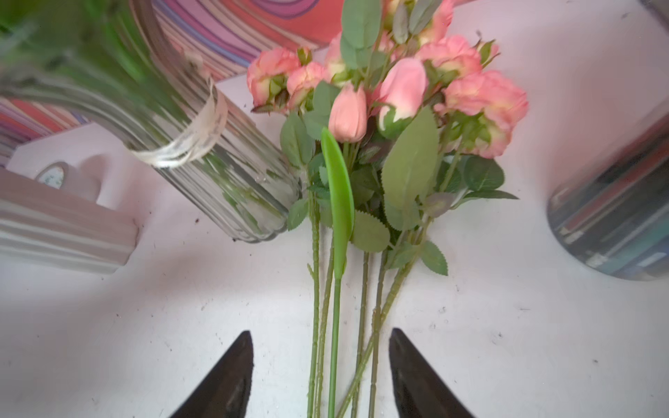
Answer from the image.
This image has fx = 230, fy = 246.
Check whether the tulip near column 347, row 125 measures more than 20 millimeters from side to side.
Yes
How big is the tulip near column 347, row 125 along its longest side?
~49 millimeters
I want the one farther from the camera, the vase near column 89, row 57 or the tulip near column 347, row 125.
The tulip
I want to know how far the green leaf near column 433, row 257 is from the tulip near column 347, row 125.
~131 millimeters
